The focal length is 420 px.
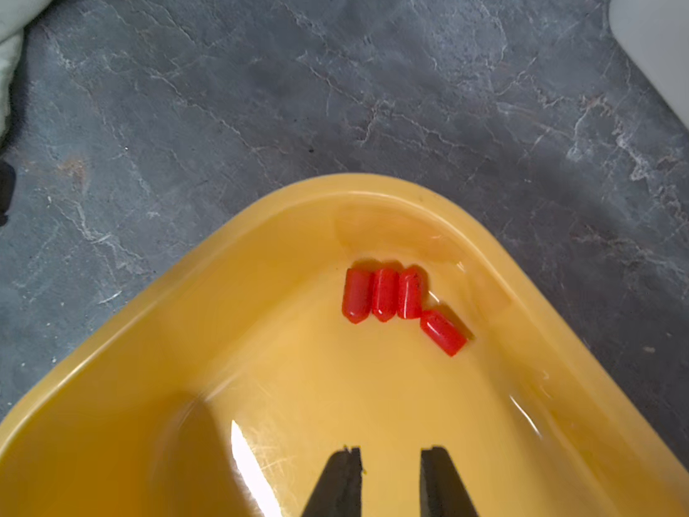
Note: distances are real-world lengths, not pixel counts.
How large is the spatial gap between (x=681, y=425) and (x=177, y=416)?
0.615 feet

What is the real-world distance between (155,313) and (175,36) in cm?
14.4

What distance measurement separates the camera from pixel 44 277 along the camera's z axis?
205 millimetres

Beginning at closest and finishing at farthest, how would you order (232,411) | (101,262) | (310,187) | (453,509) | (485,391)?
(453,509) → (310,187) → (485,391) → (232,411) → (101,262)

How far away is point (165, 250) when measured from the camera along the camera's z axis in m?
0.194

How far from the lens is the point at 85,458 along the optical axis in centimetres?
14.7

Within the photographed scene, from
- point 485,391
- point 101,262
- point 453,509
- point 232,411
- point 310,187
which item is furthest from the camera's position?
point 101,262

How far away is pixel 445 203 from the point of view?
104mm

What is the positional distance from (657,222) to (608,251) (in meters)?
0.022

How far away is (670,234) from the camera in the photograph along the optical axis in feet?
0.484

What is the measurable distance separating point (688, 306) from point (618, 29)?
10.3 centimetres

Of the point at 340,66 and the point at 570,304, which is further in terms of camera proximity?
the point at 340,66

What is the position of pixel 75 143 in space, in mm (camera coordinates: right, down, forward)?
(-125, -51, 211)

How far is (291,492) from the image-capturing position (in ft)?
0.538

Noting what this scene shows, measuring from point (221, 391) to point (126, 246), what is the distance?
0.076 metres

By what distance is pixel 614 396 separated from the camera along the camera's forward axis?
0.090 metres

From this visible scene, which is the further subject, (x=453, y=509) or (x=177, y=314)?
(x=177, y=314)

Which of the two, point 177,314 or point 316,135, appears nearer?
point 177,314

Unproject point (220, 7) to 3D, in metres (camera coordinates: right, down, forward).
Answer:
(-0.058, -0.112, 0.205)

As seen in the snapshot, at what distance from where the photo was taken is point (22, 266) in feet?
0.683

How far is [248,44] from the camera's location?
199 mm

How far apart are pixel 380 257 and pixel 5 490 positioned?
0.409 feet

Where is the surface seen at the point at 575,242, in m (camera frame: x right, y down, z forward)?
(0.091, -0.006, 0.155)
